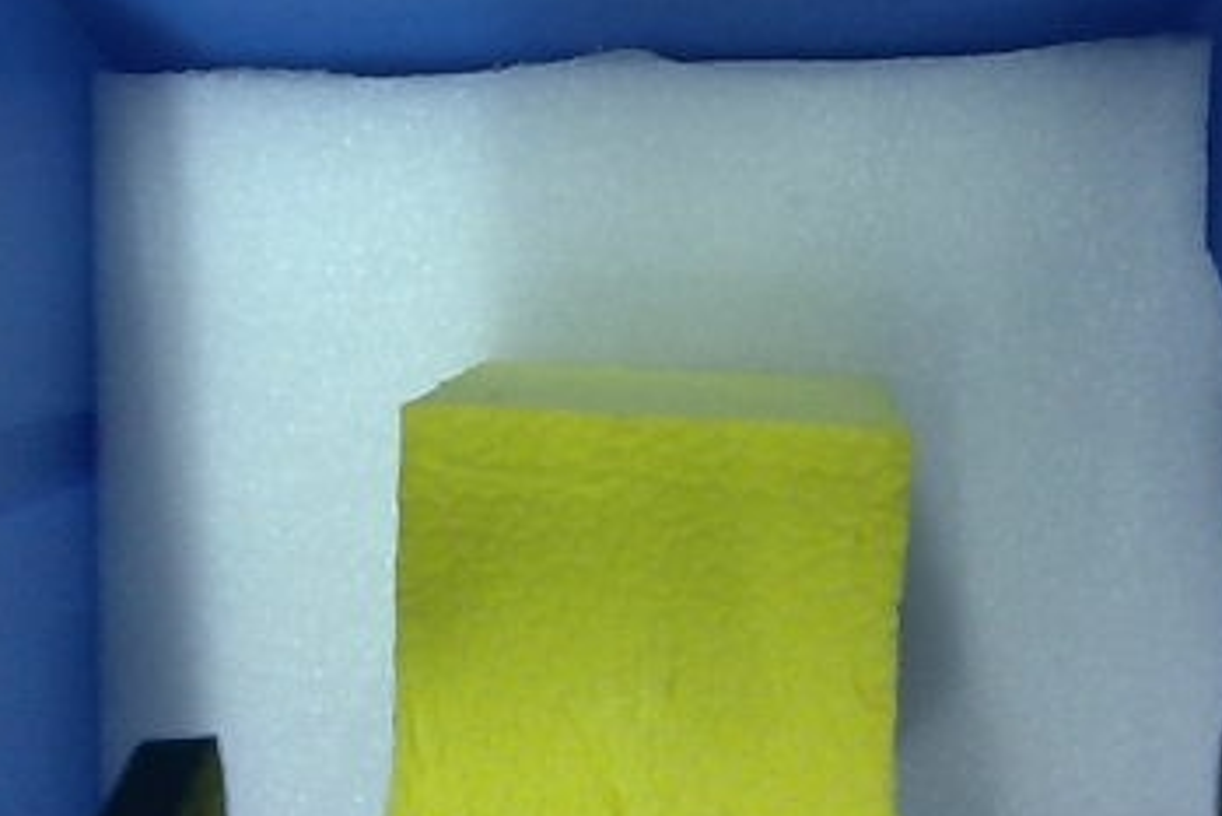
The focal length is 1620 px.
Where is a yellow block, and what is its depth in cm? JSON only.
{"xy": [649, 562], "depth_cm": 18.8}
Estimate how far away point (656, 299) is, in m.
0.238
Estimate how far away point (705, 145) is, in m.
0.238
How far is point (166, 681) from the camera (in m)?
0.242
